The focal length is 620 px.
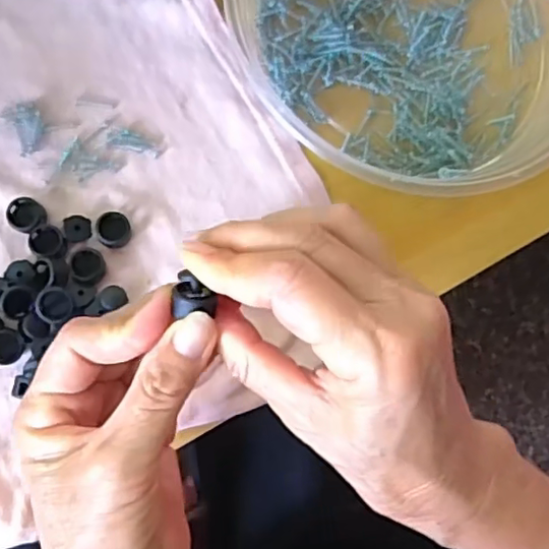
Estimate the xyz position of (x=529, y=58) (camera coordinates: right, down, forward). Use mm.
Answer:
(144, -123, 367)

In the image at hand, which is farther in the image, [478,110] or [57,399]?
[478,110]

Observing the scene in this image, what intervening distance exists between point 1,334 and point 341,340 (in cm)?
17.4

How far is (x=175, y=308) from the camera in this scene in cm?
22.8

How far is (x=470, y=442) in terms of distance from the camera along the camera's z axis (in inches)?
9.19

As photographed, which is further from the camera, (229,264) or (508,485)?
(508,485)

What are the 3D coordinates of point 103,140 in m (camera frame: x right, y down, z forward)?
(-0.089, -0.069, 0.318)

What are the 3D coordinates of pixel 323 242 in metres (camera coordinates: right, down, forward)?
(0.016, -0.011, 0.212)

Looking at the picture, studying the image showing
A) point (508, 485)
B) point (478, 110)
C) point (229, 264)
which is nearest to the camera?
point (229, 264)

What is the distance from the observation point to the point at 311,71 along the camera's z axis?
33.9 cm

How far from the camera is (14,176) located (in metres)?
0.308

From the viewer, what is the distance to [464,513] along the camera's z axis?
0.229 meters

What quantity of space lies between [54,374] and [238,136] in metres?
0.164

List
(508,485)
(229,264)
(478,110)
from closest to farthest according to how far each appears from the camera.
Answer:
(229,264)
(508,485)
(478,110)

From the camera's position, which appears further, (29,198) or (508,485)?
(29,198)

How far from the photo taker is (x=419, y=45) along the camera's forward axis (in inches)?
13.92

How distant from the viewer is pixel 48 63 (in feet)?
1.057

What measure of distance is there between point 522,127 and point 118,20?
22.8 cm

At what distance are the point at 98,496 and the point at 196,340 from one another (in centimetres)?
6.4

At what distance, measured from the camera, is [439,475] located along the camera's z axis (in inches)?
8.67

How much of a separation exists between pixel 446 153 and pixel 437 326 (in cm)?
16.1

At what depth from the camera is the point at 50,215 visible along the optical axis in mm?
308

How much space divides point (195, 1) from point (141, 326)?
7.91 inches
